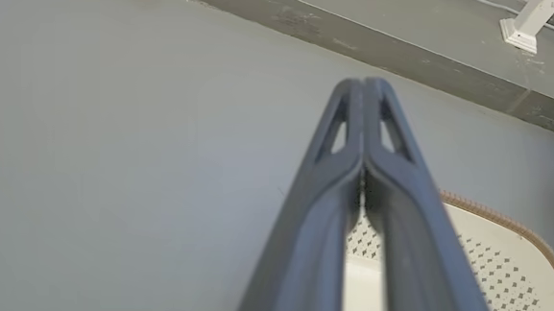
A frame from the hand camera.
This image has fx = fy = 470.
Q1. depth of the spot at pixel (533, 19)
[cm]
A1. ~82 cm

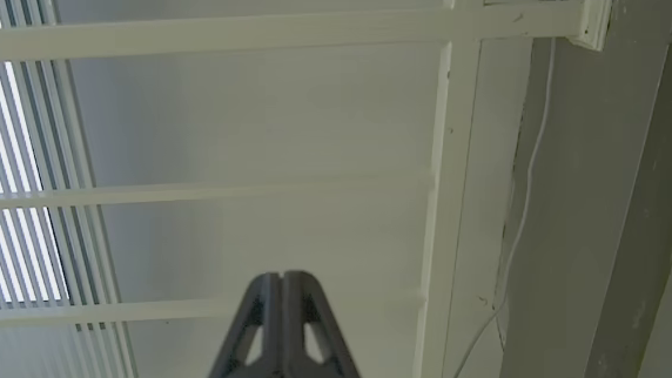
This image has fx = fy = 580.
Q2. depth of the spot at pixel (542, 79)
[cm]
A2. ~82 cm

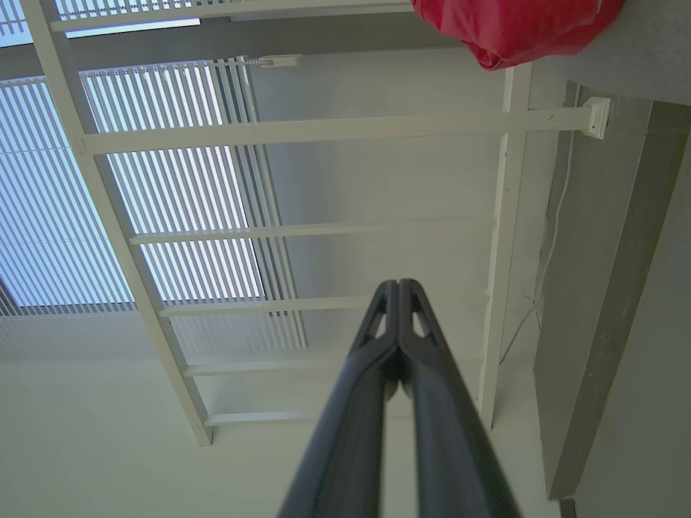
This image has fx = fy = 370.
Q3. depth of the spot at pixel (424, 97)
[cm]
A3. ~74 cm

